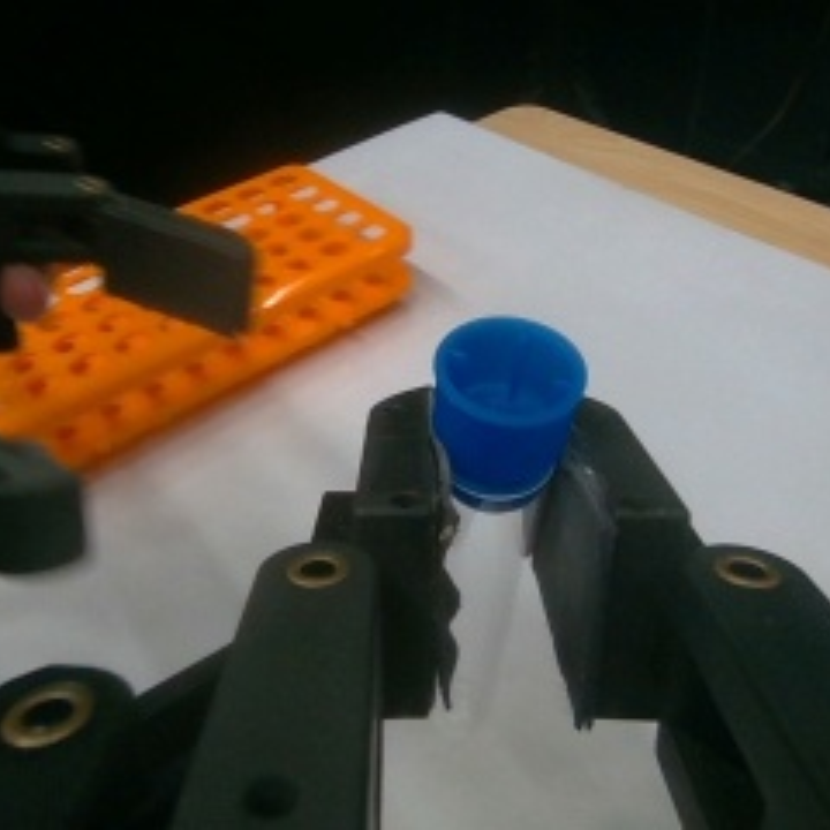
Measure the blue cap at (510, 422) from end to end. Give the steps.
True size: about 1.9 cm
Endpoints: (510, 319), (510, 506)
Size in the image = 506 - 319 = 187 px
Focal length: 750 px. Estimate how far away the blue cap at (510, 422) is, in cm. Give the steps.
Distance = focal length * true size / size in the image = 750 * 1.9 / 187 = 7.6 cm
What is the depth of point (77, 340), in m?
0.352
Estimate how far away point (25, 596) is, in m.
0.306
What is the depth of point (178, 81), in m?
1.027
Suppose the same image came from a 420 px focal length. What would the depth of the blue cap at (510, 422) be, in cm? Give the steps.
Distance = focal length * true size / size in the image = 420 * 1.9 / 187 = 4.3 cm
